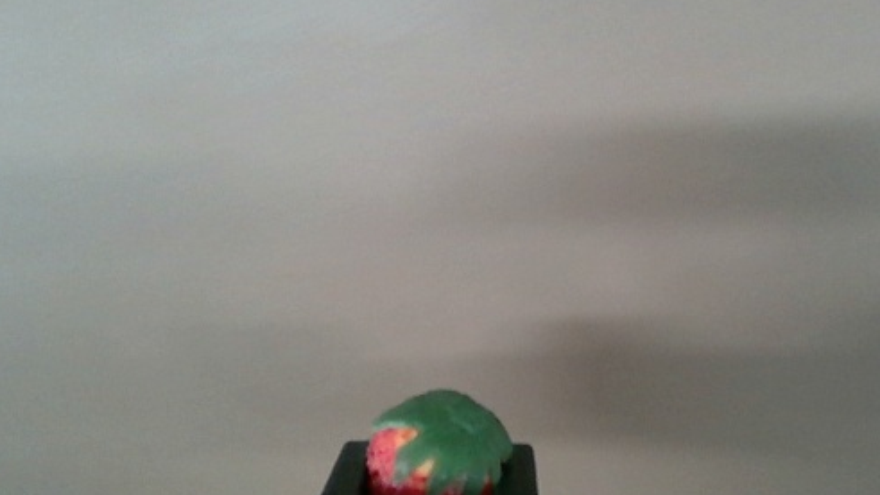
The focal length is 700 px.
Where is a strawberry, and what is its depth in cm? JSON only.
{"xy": [440, 445], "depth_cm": 13.7}
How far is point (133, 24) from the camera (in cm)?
23.2
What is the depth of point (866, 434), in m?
0.23
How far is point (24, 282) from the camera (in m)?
0.26
